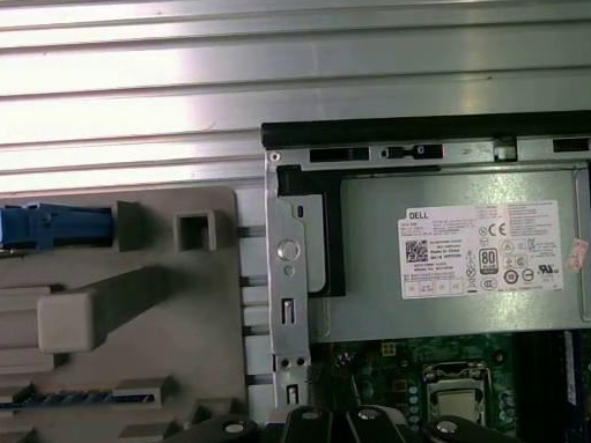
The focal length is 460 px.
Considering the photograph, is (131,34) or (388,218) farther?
(131,34)

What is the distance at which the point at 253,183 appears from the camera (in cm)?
37.2

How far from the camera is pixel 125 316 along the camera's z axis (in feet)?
0.950

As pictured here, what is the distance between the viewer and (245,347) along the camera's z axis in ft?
1.221

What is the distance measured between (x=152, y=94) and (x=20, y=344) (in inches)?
8.82

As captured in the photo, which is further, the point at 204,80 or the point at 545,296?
the point at 204,80

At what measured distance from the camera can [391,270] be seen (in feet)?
0.703

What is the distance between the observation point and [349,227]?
0.214 metres

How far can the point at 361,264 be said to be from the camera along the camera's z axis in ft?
0.702

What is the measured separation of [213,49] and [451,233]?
10.14 inches

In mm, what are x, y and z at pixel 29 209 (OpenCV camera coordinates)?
(-133, -6, 229)

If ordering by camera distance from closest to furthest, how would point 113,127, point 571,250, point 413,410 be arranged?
point 571,250
point 413,410
point 113,127

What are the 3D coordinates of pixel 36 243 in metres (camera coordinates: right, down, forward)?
(-0.133, 0.011, 0.237)

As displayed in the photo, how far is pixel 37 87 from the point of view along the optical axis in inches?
14.67

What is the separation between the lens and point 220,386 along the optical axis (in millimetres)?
368

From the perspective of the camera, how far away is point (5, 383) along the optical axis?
0.364 m

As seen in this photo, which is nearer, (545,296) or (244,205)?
(545,296)

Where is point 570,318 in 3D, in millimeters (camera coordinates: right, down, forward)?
(130, 46, 214)

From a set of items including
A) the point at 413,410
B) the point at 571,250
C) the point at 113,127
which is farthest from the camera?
the point at 113,127

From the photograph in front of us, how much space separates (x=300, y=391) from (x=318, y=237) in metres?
0.068

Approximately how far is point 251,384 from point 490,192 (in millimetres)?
251

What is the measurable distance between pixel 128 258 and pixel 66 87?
15.0 centimetres

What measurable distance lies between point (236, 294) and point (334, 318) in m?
0.168
